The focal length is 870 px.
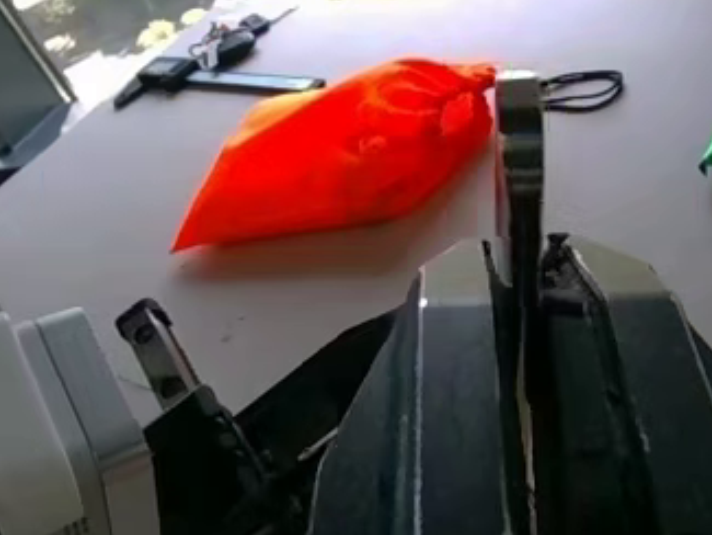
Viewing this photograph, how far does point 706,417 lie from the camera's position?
0.210 feet

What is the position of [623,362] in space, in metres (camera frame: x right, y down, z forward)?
(0.021, 0.008, 0.068)

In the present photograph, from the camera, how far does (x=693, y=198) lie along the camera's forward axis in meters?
0.403

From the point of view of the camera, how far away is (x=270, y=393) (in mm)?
233

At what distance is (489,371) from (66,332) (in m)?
0.140

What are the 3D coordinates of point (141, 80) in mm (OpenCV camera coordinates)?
(-188, -164, 797)

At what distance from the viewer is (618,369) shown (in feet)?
0.222

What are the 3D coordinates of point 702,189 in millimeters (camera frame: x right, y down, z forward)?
(166, -35, 405)

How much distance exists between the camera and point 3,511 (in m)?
0.167

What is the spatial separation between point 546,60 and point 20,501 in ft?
1.444

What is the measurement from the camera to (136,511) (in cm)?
17.9

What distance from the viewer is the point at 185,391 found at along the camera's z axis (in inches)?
9.06

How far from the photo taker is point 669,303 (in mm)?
74

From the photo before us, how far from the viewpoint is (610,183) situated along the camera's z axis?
43.5cm
